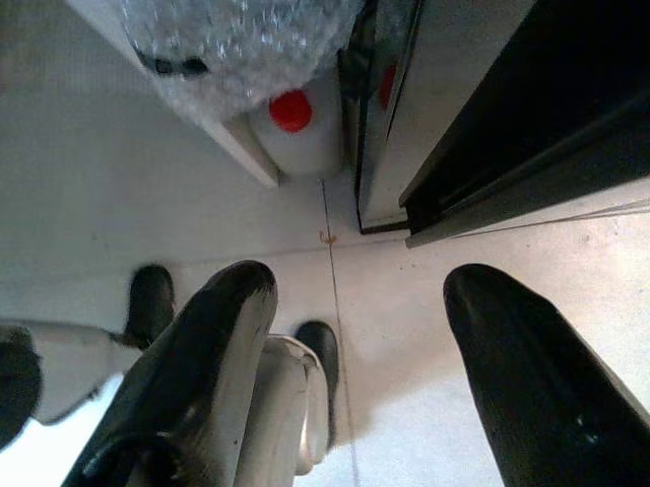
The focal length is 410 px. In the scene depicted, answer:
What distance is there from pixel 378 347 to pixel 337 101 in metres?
0.369

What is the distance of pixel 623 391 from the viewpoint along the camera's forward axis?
0.062 meters

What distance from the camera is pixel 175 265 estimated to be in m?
0.640

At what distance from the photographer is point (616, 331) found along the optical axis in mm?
607

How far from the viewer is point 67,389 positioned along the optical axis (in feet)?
1.264

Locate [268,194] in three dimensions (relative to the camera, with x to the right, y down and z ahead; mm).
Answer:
(-89, -74, 640)

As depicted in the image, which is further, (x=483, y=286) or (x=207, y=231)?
(x=207, y=231)

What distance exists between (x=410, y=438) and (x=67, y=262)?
0.594m

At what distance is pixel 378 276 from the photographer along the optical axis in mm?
625

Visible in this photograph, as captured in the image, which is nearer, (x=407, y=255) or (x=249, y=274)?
(x=249, y=274)

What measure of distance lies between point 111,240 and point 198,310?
0.651 meters

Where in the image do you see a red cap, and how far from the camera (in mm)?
[300, 127], 422 mm

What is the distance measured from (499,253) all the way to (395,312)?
0.181m

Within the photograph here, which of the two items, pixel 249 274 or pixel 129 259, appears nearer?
pixel 249 274

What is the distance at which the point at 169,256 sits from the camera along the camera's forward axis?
64.0cm

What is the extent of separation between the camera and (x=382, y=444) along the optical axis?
1.993 feet

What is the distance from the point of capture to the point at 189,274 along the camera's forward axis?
639mm

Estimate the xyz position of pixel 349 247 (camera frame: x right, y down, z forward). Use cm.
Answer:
(3.7, 0.9, 63.2)
